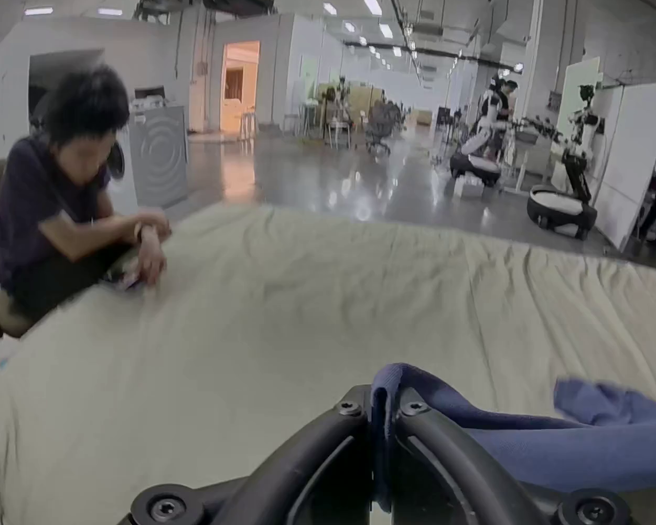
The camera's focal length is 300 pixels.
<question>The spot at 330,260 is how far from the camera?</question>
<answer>79cm</answer>
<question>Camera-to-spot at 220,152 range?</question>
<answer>465cm</answer>
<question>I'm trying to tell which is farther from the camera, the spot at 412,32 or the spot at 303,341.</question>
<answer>The spot at 412,32</answer>
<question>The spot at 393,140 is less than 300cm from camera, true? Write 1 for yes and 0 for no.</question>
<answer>0</answer>
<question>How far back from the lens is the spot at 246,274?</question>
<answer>72cm</answer>
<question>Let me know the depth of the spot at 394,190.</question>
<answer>319cm</answer>
